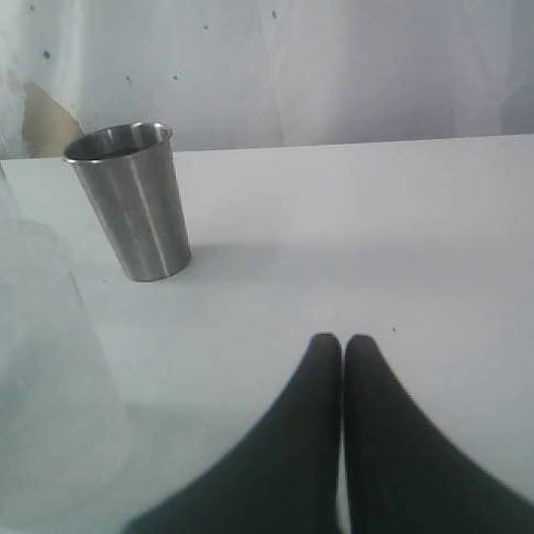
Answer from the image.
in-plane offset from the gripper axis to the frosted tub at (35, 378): left 0.14 meters; down 0.07 meters
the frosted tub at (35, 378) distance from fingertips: 0.20 meters
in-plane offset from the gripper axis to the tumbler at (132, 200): left 0.14 meters; down 0.03 meters
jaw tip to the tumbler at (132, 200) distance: 0.32 meters
